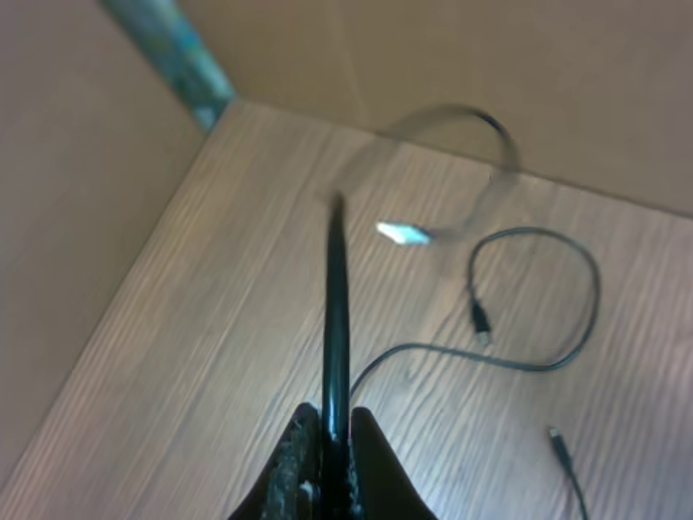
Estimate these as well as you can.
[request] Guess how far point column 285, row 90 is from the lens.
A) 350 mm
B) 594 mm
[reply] B
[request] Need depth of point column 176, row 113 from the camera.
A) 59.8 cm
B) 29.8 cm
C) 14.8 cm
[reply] A
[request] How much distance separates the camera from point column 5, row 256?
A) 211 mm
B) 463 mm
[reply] B
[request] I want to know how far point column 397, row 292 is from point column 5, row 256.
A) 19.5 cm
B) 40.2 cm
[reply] B
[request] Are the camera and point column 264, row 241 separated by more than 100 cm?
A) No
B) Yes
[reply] A
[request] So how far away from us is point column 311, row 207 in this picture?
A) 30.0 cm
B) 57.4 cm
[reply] B
